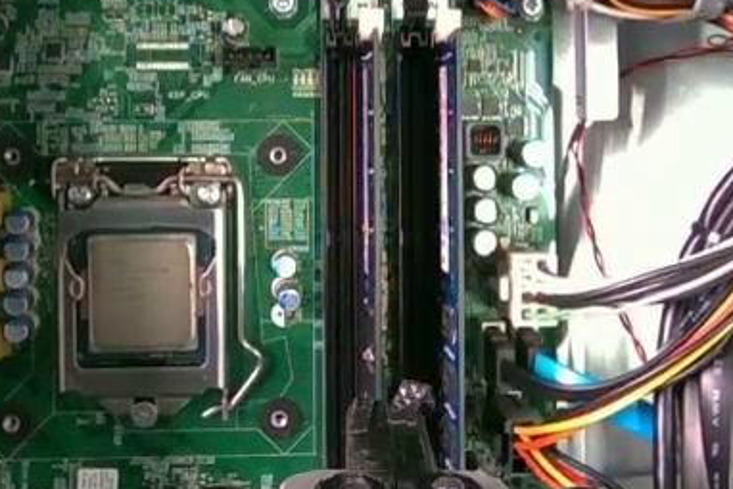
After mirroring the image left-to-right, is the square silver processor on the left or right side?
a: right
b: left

a: right

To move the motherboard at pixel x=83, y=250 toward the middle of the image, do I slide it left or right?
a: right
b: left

a: right

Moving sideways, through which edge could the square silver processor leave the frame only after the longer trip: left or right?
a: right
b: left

a: right

